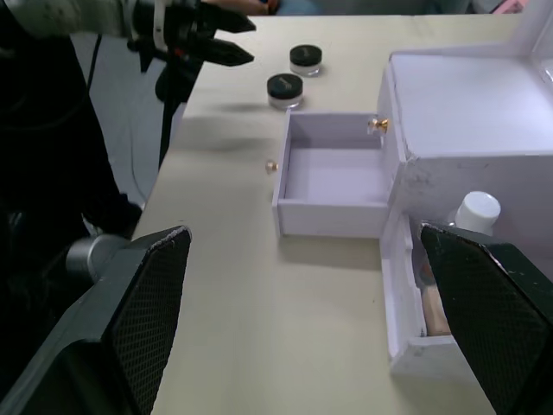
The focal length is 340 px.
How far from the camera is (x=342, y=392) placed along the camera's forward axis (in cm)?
25.1

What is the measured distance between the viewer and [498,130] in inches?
9.98

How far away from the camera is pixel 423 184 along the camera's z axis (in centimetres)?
25.5

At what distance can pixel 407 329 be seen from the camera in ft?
0.774

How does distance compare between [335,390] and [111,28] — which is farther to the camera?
[111,28]

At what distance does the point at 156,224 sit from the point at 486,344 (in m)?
0.342

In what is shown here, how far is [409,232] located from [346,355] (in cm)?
11.0

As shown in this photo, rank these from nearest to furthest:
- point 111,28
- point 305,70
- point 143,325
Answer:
point 143,325 → point 111,28 → point 305,70

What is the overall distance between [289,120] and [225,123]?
126mm

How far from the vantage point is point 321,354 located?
0.884 feet

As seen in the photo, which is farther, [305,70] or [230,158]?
[305,70]

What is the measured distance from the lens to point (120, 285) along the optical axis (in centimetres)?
6.3

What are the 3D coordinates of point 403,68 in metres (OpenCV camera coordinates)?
(0.121, -0.130, 0.322)

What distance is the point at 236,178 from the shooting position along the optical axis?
0.402 metres

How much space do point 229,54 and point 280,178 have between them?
193mm

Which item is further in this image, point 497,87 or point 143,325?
point 497,87

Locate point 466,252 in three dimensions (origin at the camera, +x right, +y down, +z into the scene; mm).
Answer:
(46, 12, 81)

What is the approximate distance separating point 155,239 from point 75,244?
0.432 metres

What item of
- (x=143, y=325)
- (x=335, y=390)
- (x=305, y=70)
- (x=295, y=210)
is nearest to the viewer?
(x=143, y=325)

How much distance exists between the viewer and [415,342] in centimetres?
20.9

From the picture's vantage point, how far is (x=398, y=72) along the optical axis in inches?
12.53

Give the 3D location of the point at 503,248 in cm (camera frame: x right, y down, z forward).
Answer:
(5.1, 1.0, 7.5)

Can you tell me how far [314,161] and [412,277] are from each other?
190mm
